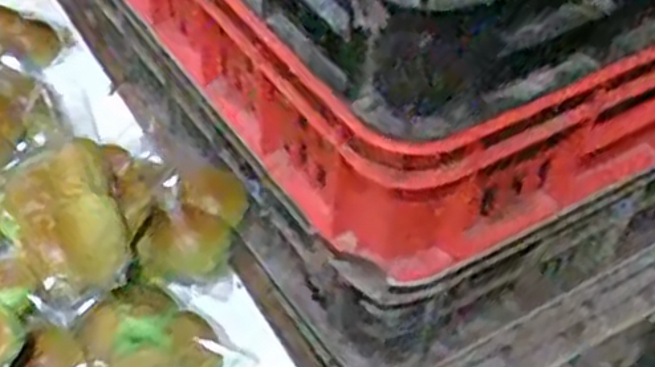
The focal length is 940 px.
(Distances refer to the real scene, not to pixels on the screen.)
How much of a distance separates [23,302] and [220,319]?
16.0 centimetres

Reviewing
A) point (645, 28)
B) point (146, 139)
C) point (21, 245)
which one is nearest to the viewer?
point (645, 28)

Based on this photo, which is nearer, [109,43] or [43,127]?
[43,127]

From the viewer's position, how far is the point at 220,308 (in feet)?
2.487

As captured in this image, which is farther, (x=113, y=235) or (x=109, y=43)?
(x=109, y=43)

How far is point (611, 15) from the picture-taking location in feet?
2.001

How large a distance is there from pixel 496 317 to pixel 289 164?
9.37 inches

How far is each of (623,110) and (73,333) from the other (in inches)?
17.13

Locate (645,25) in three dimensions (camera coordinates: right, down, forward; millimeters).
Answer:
(200, -100, 624)

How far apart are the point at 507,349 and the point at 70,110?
1.567ft

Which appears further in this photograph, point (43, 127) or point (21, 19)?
point (21, 19)

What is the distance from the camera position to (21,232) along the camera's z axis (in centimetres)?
70.3

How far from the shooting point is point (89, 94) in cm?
94.3

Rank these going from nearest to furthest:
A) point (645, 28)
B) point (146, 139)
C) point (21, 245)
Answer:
point (645, 28), point (21, 245), point (146, 139)

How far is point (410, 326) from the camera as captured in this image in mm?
805

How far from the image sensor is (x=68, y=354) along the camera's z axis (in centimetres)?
68.6

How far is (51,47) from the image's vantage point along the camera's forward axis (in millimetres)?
974

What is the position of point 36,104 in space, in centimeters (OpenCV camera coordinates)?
(-28.1, -7.7, 88.0)

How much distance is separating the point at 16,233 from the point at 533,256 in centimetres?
41.6

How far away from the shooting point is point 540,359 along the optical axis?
3.064 ft

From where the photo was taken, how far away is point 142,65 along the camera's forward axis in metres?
0.933

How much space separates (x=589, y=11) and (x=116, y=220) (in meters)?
0.355

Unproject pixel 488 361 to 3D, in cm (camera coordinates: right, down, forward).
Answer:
(13.8, 15.4, 83.8)
